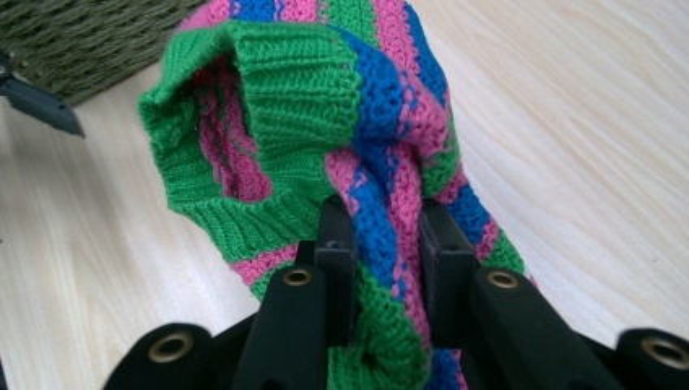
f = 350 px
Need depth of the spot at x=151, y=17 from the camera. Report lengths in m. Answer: 0.28 metres.
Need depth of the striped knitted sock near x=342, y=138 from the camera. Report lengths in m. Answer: 0.08 metres.
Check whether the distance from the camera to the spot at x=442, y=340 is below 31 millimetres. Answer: Nope.
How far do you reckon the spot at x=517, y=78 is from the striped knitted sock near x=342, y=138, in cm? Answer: 24 centimetres.
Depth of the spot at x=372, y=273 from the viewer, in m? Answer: 0.08 metres.
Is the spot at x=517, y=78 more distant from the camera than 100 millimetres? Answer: Yep.
